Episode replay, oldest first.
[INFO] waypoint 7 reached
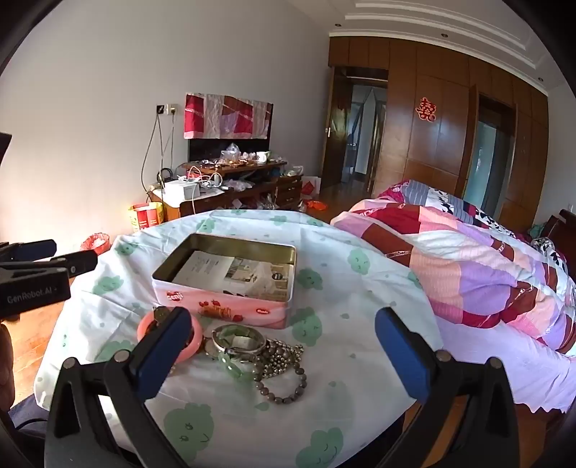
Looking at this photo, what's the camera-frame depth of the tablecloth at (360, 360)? Approx. 0.23 m
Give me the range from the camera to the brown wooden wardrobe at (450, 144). Approx. 2.00 m
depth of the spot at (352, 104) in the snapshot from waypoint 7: Approx. 3.68 m
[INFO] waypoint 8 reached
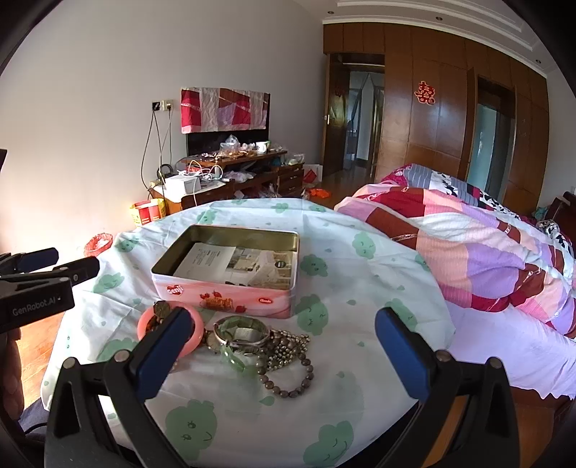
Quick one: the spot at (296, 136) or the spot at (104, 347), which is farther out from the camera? The spot at (296, 136)
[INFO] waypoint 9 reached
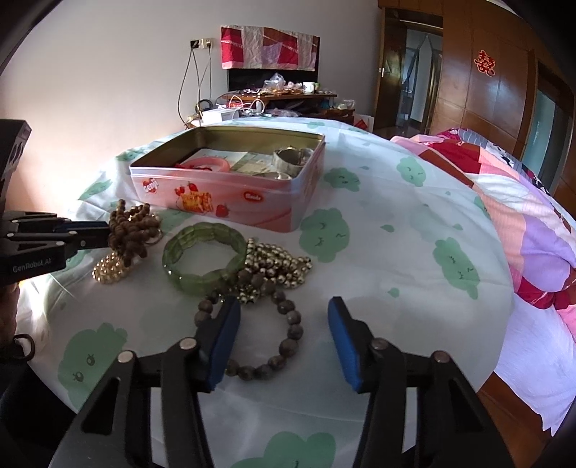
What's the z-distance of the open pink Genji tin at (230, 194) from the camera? Approx. 0.17 m
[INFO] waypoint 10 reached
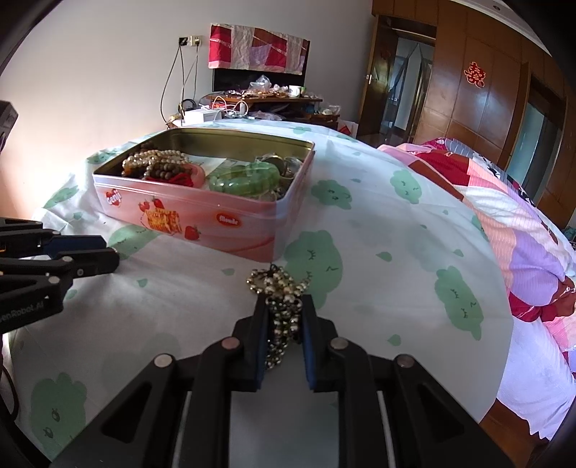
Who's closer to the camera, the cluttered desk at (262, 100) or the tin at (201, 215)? The tin
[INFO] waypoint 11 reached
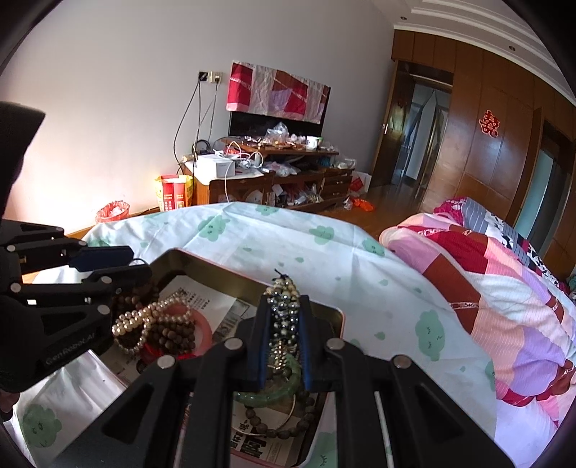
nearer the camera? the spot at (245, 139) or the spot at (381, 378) The spot at (381, 378)
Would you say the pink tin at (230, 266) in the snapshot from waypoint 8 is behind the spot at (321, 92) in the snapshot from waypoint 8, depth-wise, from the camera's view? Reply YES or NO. NO
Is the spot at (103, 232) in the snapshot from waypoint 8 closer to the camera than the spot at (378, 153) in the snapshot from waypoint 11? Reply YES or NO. YES
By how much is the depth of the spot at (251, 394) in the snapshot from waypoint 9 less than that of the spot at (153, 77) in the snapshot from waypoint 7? 0.94 m
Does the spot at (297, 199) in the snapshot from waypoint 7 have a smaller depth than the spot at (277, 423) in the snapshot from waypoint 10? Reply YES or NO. NO
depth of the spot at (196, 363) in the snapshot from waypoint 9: Approx. 0.07 m
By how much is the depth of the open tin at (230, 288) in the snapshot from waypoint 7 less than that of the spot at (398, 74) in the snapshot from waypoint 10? 2.33 m
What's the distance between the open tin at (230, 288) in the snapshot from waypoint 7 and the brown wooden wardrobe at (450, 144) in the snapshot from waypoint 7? Approx. 3.14 m
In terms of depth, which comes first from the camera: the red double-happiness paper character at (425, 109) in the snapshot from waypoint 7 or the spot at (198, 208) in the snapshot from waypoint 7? The spot at (198, 208) in the snapshot from waypoint 7
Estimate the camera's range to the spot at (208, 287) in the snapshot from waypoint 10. Approx. 0.13 m
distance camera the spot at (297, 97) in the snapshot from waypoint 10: Approx. 1.37 m
